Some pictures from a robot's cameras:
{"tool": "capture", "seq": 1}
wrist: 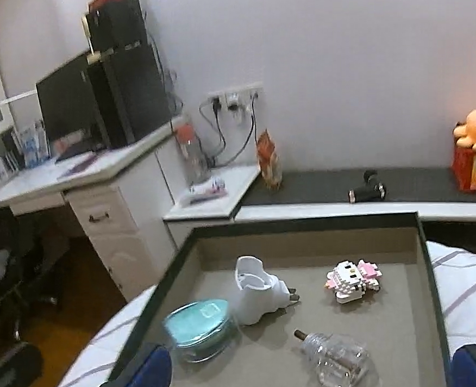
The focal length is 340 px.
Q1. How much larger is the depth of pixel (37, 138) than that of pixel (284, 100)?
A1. approx. 23.9 inches

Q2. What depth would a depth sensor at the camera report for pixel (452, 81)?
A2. approx. 39.5 inches

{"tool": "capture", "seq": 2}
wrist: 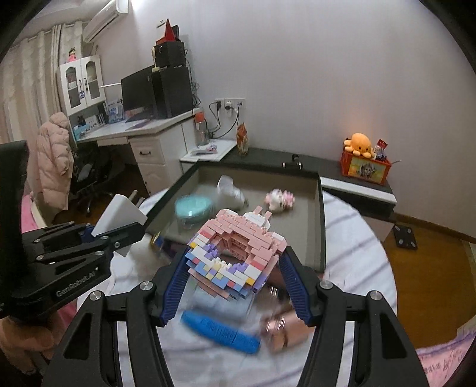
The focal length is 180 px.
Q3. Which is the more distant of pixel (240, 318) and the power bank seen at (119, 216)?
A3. pixel (240, 318)

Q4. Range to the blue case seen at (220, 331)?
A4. approx. 7.0 inches

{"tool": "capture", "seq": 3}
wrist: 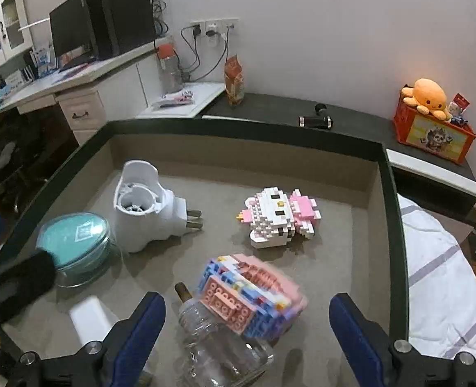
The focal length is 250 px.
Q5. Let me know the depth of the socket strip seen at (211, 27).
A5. approx. 39.6 inches

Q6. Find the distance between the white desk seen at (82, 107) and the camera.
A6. approx. 34.7 inches

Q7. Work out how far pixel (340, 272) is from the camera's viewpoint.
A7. approx. 6.4 inches

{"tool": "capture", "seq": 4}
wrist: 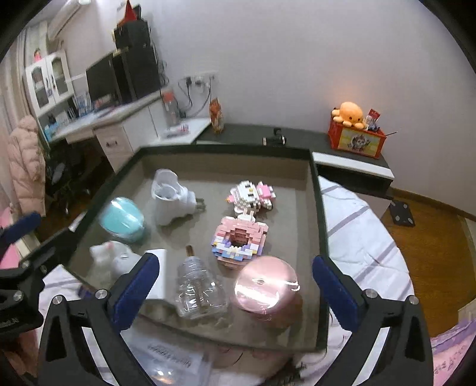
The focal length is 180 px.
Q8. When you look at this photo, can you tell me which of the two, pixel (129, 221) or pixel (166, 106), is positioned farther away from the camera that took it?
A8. pixel (166, 106)

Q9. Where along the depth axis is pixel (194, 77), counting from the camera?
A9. approx. 39.5 inches

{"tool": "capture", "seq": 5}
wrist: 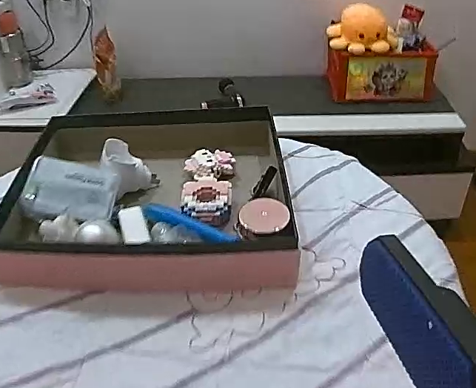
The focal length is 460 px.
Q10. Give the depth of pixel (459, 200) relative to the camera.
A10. approx. 53.0 inches

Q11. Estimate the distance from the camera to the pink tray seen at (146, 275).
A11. approx. 15.1 inches

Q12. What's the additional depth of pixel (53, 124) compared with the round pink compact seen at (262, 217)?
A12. approx. 5.9 inches

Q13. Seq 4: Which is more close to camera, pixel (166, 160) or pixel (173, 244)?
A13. pixel (173, 244)

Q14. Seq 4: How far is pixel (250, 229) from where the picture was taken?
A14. approx. 7.1 inches

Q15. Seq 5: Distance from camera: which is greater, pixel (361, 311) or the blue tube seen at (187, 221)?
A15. the blue tube seen at (187, 221)

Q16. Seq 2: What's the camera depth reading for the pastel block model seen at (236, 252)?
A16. approx. 4.8 inches

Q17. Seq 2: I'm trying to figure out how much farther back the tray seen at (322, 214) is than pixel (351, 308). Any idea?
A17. approx. 8.0 inches

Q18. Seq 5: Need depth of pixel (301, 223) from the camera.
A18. approx. 18.4 inches

